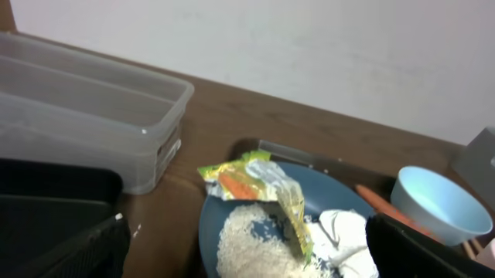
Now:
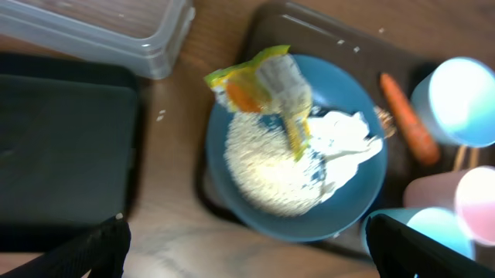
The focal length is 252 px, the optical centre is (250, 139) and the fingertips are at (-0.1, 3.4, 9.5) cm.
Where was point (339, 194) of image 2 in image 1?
out of view
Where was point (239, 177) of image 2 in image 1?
out of view
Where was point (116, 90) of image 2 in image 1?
[90, 205]
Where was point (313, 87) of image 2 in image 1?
[301, 187]
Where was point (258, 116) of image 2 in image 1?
[251, 225]
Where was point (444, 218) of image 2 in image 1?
out of view
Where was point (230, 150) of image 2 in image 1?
[225, 261]
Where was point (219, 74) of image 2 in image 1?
[211, 167]
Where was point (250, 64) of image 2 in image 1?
[240, 160]
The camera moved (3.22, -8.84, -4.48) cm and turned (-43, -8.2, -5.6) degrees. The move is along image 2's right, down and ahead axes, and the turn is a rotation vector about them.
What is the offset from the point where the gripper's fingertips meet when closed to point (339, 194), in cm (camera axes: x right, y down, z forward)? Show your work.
Match in image 1: out of view, so can't triangulate
Estimated depth ≈ 30.0 cm
Right of the camera = (x − centre x) × depth ÷ focal length = (339 − 250) × 30.0 ÷ 252 = 10.6 cm
Down from the camera = (y − centre y) × depth ÷ focal length = (194 − 139) × 30.0 ÷ 252 = 6.5 cm
Offset = (right, down, depth) − fingertips = (10.6, 6.5, 30.0) − (-0.1, 3.4, 9.5) = (10.7, 3.1, 20.5) cm
If I closed now, would that point be between the fingertips? no
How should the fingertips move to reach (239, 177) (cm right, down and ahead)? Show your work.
Match in image 1: out of view, so can't triangulate
Estimated depth ≈ 28.8 cm
Right of the camera = (x − centre x) × depth ÷ focal length = (239 − 250) × 28.8 ÷ 252 = -1.3 cm
Down from the camera = (y − centre y) × depth ÷ focal length = (177 − 139) × 28.8 ÷ 252 = 4.3 cm
Offset = (right, down, depth) − fingertips = (-1.3, 4.3, 28.8) − (-0.1, 3.4, 9.5) = (-1.2, 0.9, 19.3) cm
If I closed now, would that point be between the fingertips? no
